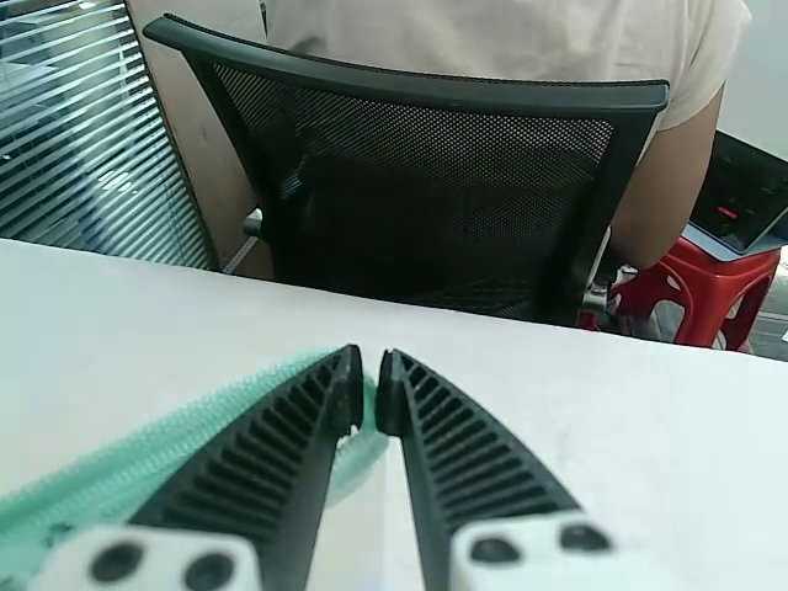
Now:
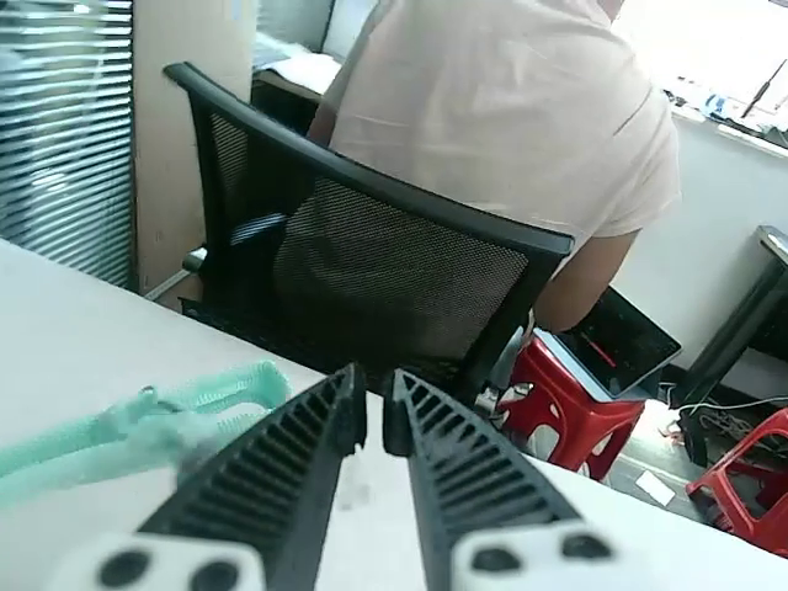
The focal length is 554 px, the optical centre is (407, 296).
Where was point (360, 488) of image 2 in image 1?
[487, 347]
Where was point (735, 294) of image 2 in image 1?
out of view
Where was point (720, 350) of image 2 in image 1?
out of view
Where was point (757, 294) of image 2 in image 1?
out of view
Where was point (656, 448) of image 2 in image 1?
out of view
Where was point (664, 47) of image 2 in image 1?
out of view
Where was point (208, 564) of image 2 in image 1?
on the gripper
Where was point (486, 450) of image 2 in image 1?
on the gripper
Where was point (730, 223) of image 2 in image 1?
out of view
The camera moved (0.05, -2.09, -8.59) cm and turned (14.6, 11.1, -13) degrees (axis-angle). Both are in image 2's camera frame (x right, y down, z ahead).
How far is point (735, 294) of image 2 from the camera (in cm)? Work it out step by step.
Match in image 1: out of view, so can't triangulate
Depth by eye ≈ 222.0 cm
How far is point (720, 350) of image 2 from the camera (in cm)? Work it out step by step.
Match in image 1: out of view, so can't triangulate
Depth by eye ≈ 220.1 cm
